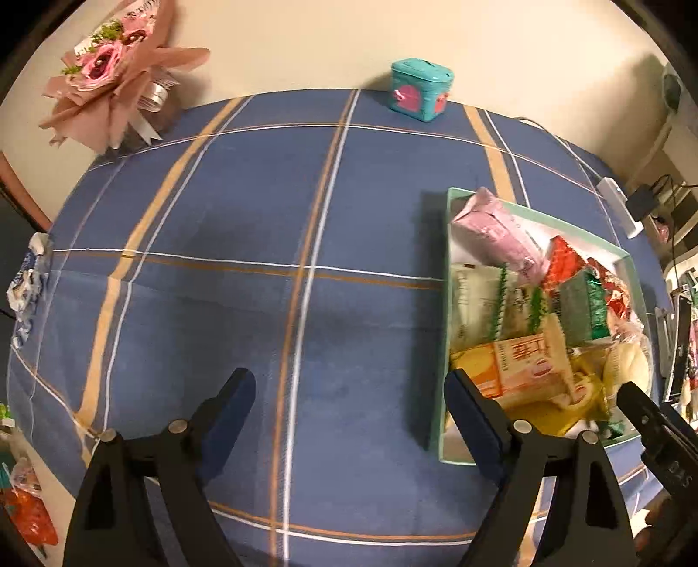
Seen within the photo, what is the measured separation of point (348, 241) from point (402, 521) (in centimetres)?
23.3

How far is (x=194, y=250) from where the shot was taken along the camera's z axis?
23.4 centimetres

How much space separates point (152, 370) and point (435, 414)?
0.24 m

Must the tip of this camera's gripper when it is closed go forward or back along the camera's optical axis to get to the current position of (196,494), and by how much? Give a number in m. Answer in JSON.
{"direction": "back", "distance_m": 0.087}

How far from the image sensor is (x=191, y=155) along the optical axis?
0.30 m

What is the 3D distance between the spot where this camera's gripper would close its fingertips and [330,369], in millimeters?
62

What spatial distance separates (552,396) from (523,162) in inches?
12.99

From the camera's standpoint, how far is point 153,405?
0.17 metres

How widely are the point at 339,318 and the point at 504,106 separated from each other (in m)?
0.50

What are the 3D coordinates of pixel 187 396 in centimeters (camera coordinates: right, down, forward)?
(-12.9, 7.8, 17.9)

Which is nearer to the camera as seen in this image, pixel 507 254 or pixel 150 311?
pixel 507 254

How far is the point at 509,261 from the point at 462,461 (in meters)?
0.15

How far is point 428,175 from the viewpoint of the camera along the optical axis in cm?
26.7

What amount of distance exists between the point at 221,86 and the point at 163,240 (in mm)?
374

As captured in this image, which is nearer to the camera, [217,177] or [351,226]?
[351,226]

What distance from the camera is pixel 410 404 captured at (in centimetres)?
17.9

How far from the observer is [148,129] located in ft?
0.96

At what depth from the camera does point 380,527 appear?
14.0 centimetres

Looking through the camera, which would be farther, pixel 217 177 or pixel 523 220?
pixel 217 177

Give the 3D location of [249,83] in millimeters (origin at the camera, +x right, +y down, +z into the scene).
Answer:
(-186, -408, 358)

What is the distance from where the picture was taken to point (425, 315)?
205 mm

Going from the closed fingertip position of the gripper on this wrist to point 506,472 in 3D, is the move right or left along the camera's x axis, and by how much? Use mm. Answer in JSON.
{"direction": "right", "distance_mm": 44}

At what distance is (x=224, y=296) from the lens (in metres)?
0.21

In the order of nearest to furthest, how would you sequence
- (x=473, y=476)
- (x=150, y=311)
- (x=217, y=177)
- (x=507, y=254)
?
(x=473, y=476) → (x=507, y=254) → (x=150, y=311) → (x=217, y=177)

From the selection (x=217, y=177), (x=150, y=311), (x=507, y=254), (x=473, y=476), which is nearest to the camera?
(x=473, y=476)

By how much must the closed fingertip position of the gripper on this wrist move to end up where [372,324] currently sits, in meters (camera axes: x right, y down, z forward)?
(0.019, -0.016, 0.072)

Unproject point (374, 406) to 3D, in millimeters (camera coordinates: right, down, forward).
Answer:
(19, 75, 179)
